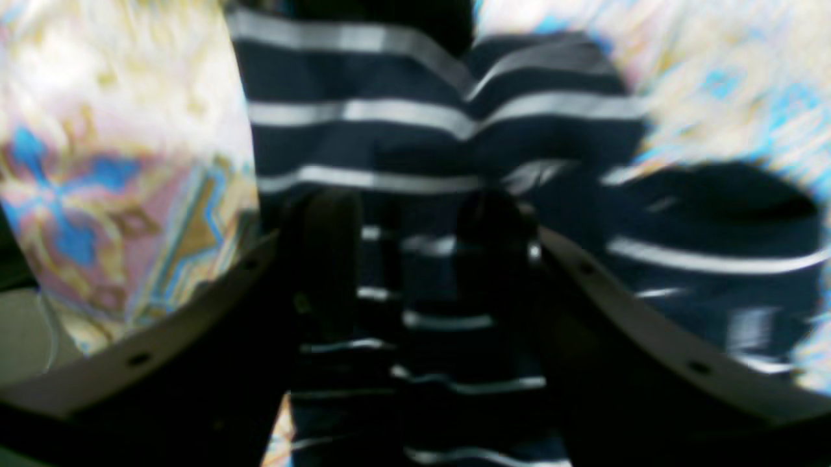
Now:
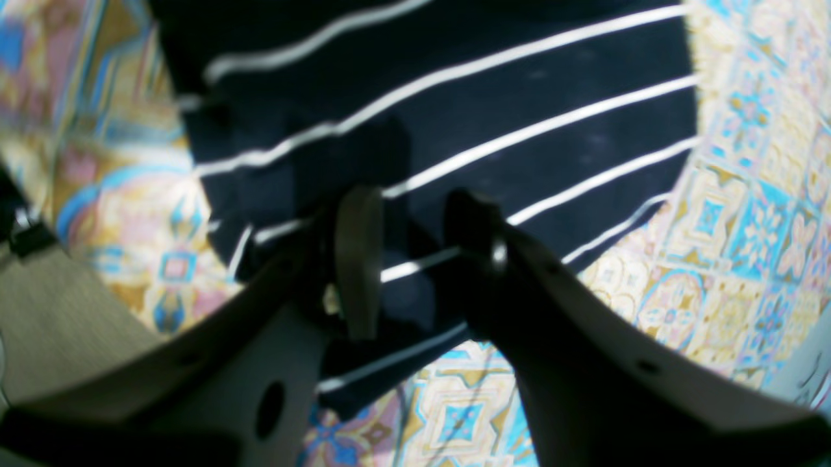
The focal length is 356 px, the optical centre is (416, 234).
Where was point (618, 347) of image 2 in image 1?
on the gripper
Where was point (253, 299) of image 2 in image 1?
on the gripper
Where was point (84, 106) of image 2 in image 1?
[156, 297]
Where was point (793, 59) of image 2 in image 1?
out of view
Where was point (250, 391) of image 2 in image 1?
on the gripper
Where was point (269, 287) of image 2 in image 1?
on the gripper
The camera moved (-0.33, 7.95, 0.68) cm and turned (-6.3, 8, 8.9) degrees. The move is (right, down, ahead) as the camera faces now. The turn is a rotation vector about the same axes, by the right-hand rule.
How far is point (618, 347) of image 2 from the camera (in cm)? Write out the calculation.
Same point in image 1: it moves with the camera, so can't triangulate
Depth: about 5.8 cm
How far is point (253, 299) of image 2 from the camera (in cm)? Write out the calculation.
Same point in image 1: it moves with the camera, so can't triangulate
Depth: about 7.5 cm
